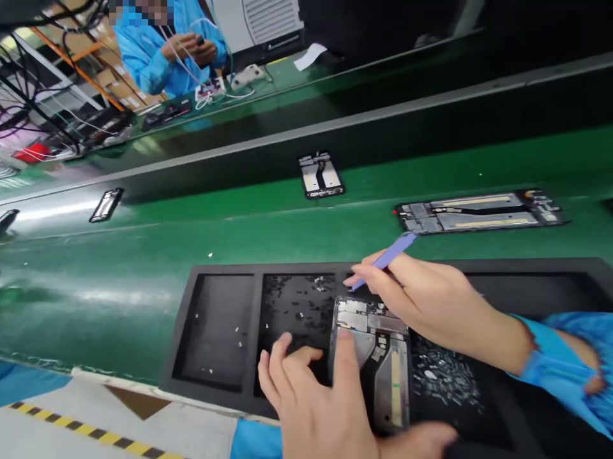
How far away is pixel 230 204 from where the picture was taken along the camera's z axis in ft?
1.436

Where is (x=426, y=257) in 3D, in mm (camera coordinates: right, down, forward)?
(155, 50, 325)

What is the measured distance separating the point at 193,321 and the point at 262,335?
4.66 inches

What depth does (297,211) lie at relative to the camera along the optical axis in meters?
0.402

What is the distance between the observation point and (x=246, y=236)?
1.248ft

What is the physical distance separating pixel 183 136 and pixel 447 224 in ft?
7.313

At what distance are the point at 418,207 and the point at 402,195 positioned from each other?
0.142ft

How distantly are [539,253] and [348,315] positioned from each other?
255mm

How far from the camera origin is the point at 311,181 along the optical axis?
1.456 feet

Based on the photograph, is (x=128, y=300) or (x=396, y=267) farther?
(x=128, y=300)

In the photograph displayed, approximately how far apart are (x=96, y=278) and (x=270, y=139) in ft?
2.105

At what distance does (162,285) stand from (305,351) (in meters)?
0.303

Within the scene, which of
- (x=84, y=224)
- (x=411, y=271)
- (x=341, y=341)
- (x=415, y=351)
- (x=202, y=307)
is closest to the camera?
(x=411, y=271)

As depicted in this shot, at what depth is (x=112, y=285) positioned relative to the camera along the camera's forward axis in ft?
1.141

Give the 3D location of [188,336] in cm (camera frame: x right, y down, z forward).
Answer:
(-18.2, 22.2, 27.6)

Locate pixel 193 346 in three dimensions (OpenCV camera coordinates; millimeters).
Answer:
(-169, 233, 267)

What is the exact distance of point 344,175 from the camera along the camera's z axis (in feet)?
1.458

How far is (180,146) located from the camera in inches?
72.56

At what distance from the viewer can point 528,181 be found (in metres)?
0.390

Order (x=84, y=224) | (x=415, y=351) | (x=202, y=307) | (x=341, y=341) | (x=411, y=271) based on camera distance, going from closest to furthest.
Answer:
(x=411, y=271), (x=341, y=341), (x=415, y=351), (x=202, y=307), (x=84, y=224)

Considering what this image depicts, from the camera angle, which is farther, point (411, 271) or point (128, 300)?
point (128, 300)

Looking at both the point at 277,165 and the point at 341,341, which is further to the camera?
the point at 277,165

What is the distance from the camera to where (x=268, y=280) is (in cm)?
31.3
